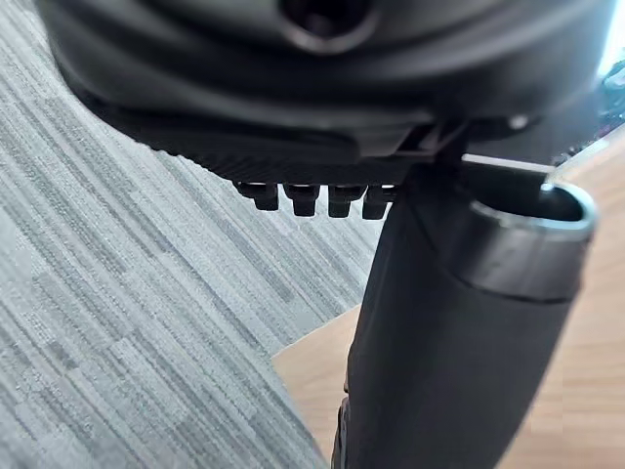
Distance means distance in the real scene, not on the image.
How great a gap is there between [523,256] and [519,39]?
29mm

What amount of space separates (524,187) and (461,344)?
2.8 cm

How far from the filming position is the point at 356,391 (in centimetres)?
6.1

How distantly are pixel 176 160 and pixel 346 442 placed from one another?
0.722m

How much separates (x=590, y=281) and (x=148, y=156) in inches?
28.88

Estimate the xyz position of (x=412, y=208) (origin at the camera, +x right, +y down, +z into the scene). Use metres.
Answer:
(0.016, -0.007, 0.052)

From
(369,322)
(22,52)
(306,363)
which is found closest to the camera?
(369,322)

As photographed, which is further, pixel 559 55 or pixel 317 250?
pixel 317 250

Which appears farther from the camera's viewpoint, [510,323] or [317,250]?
[317,250]

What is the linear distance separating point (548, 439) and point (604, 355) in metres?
0.081

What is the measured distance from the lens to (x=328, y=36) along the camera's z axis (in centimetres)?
3.9

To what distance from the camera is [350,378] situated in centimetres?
6.6

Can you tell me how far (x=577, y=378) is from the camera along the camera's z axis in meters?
0.181

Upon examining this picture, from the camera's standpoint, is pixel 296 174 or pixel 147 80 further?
pixel 296 174

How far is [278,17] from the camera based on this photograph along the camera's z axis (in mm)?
38

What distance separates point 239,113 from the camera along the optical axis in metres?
0.047

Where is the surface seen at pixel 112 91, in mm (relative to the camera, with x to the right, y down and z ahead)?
(-34, -25, 46)

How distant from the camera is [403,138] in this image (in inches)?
1.93

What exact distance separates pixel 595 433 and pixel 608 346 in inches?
2.57

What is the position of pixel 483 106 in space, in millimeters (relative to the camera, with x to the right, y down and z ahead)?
(24, -22, 44)

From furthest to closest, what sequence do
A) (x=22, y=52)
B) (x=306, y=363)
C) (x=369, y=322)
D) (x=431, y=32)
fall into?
(x=22, y=52)
(x=306, y=363)
(x=369, y=322)
(x=431, y=32)

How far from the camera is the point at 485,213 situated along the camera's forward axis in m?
0.043

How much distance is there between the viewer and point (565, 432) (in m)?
0.195
